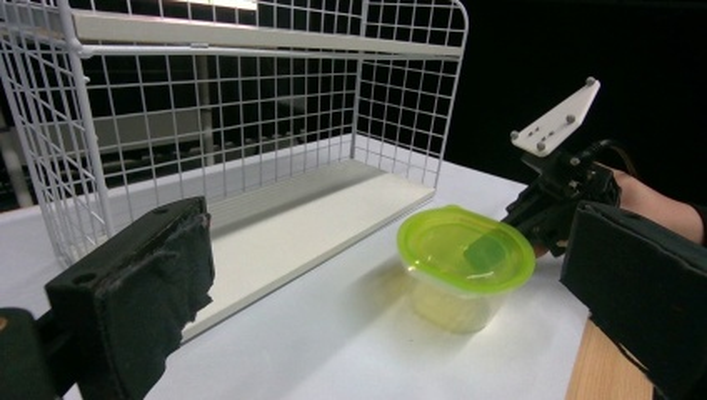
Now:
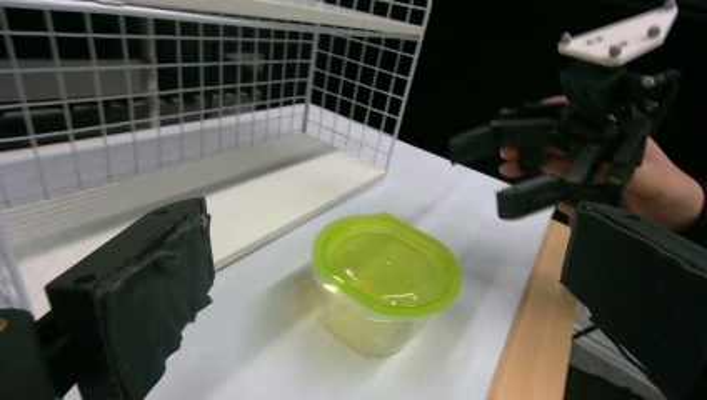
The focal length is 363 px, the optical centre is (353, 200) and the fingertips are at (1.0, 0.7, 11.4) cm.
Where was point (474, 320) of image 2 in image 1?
[552, 300]
